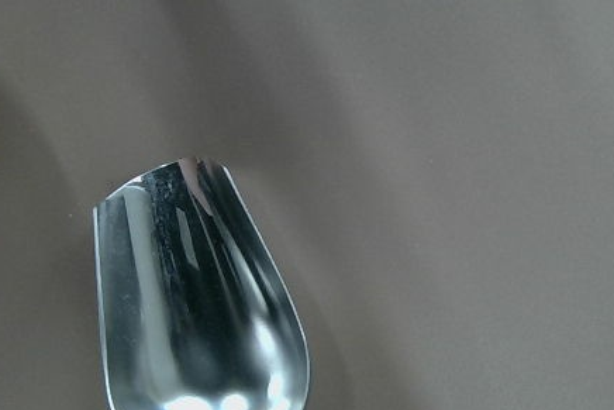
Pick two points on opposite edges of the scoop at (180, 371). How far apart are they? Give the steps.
Real size ~ 9.6 cm
Opposite edges: (105, 378), (308, 360)
Size in pixels = sqrt((308 - 105)**2 + (378 - 360)**2) = 204 px
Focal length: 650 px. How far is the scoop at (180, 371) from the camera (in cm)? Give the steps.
Depth = focal length * real size / size in pixels = 650 * 9.6 / 204 = 30.6 cm
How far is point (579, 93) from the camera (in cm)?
29.0
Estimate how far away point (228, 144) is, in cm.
31.6
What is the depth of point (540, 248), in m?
0.30
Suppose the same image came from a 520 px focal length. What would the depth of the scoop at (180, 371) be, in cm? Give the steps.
Depth = focal length * real size / size in pixels = 520 * 9.6 / 204 = 24.5 cm
